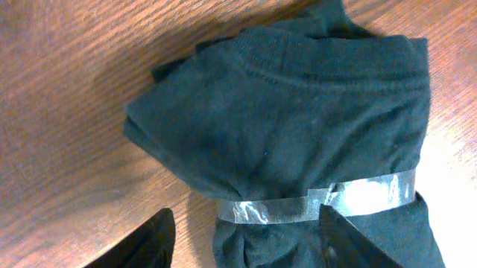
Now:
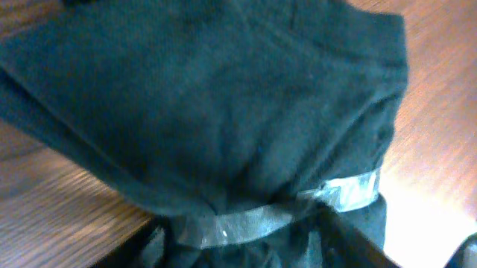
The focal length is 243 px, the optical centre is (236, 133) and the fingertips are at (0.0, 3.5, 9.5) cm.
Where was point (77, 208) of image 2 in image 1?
[174, 191]
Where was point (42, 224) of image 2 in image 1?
[157, 198]
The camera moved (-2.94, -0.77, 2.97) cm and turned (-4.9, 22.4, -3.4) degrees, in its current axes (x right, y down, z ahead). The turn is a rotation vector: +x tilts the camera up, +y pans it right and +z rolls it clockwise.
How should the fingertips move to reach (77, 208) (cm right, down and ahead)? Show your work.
Match in image 1: (174, 191)
Lens distortion: small
Without the rotation = (174, 191) rotated by (4.9, -22.4, 3.4) degrees = (54, 171)
Disparity in y = 171 − 208 = -37 px
Pixels from centre = 171 − 133 = 38 px
Depth = (focal length × move down − pixels from centre × move ahead) ÷ disparity = (243 × (-0.77) − 38 × 2.97) ÷ (-37) = (-187.11 − 112.86) ÷ (-37) = -299.97 ÷ (-37) = 8.1 cm
Right of the camera = (x − centre x) × depth ÷ focal length = (77 − 236) × 8.1 ÷ 243 = -5.3 cm
Down from the camera = (y − centre y) × depth ÷ focal length = (208 − 133) × 8.1 ÷ 243 = 2.5 cm
Offset = (right, down, depth) − fingertips = (-5.3, 2.5, 8.1) − (0.0, 3.5, 9.5) = (-5.3, -1.0, -1.4) cm
If I closed now, would that point be between the fingertips? no
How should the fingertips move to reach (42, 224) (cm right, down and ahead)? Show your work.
Match in image 1: (157, 198)
Lens distortion: small
Without the rotation = (157, 198) rotated by (4.9, -22.4, 3.4) degrees = (28, 180)
Disparity in y = 180 − 224 = -44 px
Pixels from centre = 180 − 133 = 47 px
Depth = (focal length × move down − pixels from centre × move ahead) ÷ disparity = (243 × (-0.77) − 47 × 2.97) ÷ (-44) = (-187.11 − 139.59) ÷ (-44) = -326.7 ÷ (-44) = 7.4 cm
Right of the camera = (x − centre x) × depth ÷ focal length = (42 − 236) × 7.4 ÷ 243 = -5.9 cm
Down from the camera = (y − centre y) × depth ÷ focal length = (224 − 133) × 7.4 ÷ 243 = 2.8 cm
Offset = (right, down, depth) − fingertips = (-5.9, 2.8, 7.4) − (0.0, 3.5, 9.5) = (-5.9, -0.7, -2.1) cm
If I closed now, would that point be between the fingertips? no
